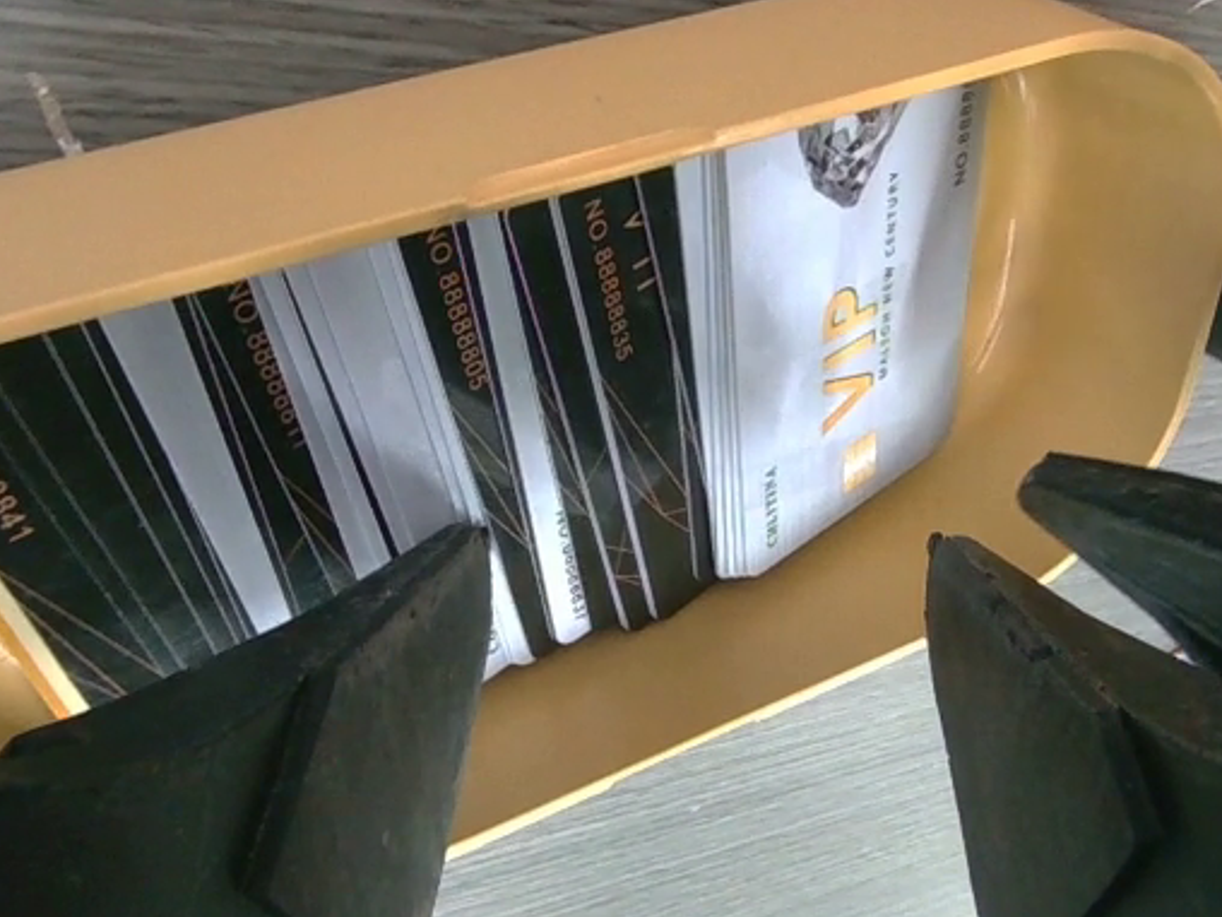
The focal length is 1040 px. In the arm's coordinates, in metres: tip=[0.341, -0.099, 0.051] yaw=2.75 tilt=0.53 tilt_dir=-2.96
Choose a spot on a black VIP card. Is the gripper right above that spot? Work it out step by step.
Black VIP card: pixel (18, 417)
Spot straight below the gripper: (661, 484)
Offset right in the picture ~ -0.075 m
Offset up in the picture ~ 0.037 m
Picture right, in the arm's axes = (cos(yaw), sin(yaw)) = (cos(2.75), sin(2.75)) = (-0.924, 0.382)
Picture up, in the arm's axes = (-sin(yaw), cos(yaw)) = (-0.382, -0.924)
Move = offset right * picture right + offset up * picture up = -0.075 * (-0.924, 0.382) + 0.037 * (-0.382, -0.924) = (0.055, -0.063) m
Target = tip + move = (0.341, -0.099) + (0.055, -0.063) = (0.396, -0.162) m
Distance to move = sqrt(0.055**2 + (-0.063)**2) = 0.084 m
Lined up (within 0.02 m)? 0.084 >= 0.02, so no
